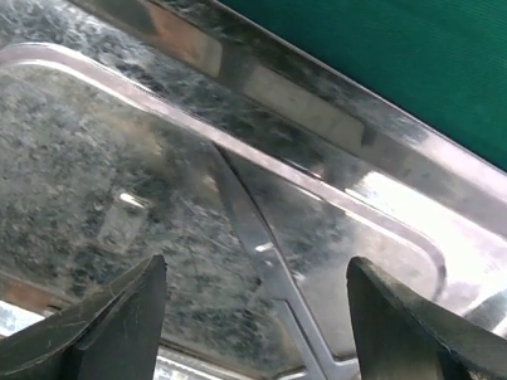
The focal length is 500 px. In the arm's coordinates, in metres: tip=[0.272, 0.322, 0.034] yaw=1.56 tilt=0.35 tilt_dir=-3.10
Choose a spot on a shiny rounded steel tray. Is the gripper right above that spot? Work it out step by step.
Shiny rounded steel tray: at (69, 118)
Where the gripper would land: (257, 232)
Gap right in the image ≈ -0.055 m
Gap up in the image ≈ 0.040 m
Image right, in the arm's axes = (cos(yaw), sin(yaw)) = (cos(1.56), sin(1.56)) = (0.011, 1.000)
Image up, in the arm's axes = (-sin(yaw), cos(yaw)) = (-1.000, 0.011)
Move = gap right × image right + gap up × image up = -0.055 × (0.011, 1.000) + 0.040 × (-1.000, 0.011) = (-0.041, -0.055) m
New position = tip + move = (0.272, 0.322) + (-0.041, -0.055) = (0.231, 0.267) m
Length of the move = √((-0.041)² + (-0.055)²) = 0.069 m
Lined up (within 0.02 m)? 0.069 ≥ 0.02, so no
